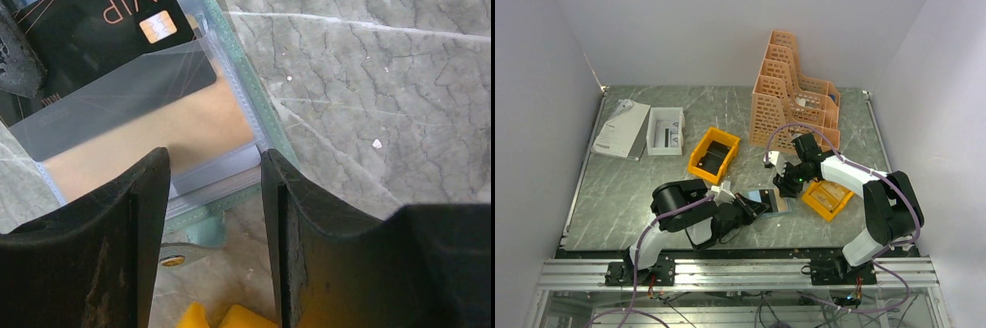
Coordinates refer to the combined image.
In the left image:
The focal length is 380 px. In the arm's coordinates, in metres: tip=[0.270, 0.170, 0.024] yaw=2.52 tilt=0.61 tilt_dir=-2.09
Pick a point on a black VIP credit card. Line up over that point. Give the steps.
Black VIP credit card: pixel (107, 24)
Spot straight below the gripper: (221, 151)
Gap right in the image ≈ -0.040 m
Gap up in the image ≈ 0.049 m
Image right, in the arm's axes = (cos(yaw), sin(yaw)) = (cos(2.52), sin(2.52)) = (-0.813, 0.582)
Image up, in the arm's axes = (-sin(yaw), cos(yaw)) = (-0.582, -0.813)
Move = gap right × image right + gap up × image up = -0.040 × (-0.813, 0.582) + 0.049 × (-0.582, -0.813) = (0.004, -0.063) m
New position = tip + move = (0.270, 0.170) + (0.004, -0.063) = (0.274, 0.107) m
Length of the move = √(0.004² + (-0.063)²) = 0.063 m
Lined up already (within 0.02 m)? 0.063 ≥ 0.02, so no
